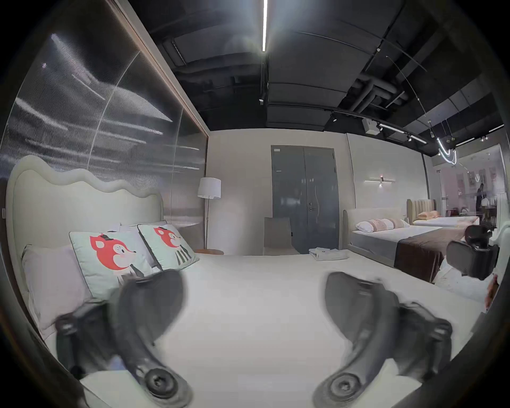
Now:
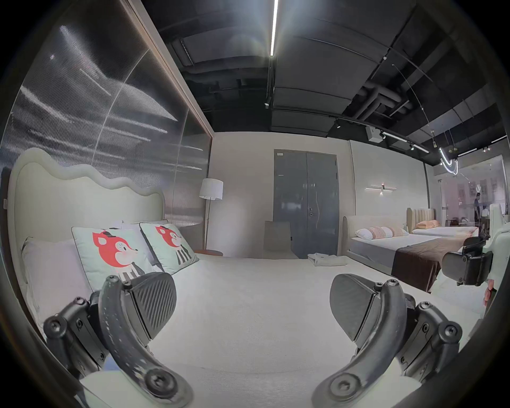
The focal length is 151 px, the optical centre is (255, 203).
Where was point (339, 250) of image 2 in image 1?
[341, 243]
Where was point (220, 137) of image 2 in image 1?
[216, 136]
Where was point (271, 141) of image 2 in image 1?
[267, 137]
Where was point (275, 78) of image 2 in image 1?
[268, 74]
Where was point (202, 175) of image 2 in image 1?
[199, 175]
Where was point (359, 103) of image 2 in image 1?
[355, 95]
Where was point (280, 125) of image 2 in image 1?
[276, 121]
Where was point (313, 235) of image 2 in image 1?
[314, 230]
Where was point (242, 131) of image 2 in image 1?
[237, 129]
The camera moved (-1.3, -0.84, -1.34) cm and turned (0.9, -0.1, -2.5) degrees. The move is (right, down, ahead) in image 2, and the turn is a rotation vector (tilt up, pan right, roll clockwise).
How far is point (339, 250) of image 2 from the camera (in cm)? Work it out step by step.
In image 1: (341, 243)
Lens distortion: too large to triangulate
Estimated depth ~ 287.6 cm
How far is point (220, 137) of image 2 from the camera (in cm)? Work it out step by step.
In image 1: (216, 136)
Lens distortion: too large to triangulate
Estimated depth ~ 317.5 cm
